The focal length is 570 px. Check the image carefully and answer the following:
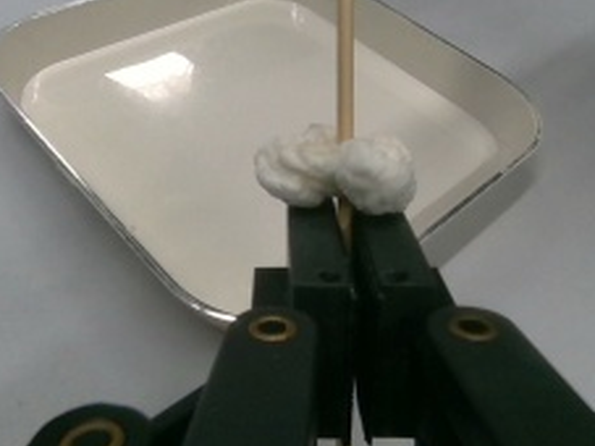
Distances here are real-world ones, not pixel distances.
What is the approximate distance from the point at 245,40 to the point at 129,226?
0.107 m

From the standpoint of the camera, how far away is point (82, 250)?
15.8cm

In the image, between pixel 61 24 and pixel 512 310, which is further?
pixel 61 24

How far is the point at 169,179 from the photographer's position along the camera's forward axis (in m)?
0.177

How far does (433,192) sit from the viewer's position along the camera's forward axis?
0.629ft

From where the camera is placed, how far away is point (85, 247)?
15.8 centimetres

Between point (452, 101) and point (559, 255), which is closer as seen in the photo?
point (559, 255)

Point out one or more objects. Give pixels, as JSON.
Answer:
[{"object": "thin wooden skewer", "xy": [347, 24]}]

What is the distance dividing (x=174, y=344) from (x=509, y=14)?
245 millimetres

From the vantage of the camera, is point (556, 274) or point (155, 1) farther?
point (155, 1)

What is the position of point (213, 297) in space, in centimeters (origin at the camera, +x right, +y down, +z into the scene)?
(-2.3, 2.0, 15.2)

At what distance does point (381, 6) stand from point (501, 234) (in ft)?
0.360

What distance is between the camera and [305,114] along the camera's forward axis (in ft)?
0.681

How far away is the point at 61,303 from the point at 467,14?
0.772ft

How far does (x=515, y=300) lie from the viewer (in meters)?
0.170

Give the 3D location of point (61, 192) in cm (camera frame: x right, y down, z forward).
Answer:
(-7.2, -0.9, 17.0)

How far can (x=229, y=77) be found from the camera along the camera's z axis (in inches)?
8.50

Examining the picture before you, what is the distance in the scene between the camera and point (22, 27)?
190 mm
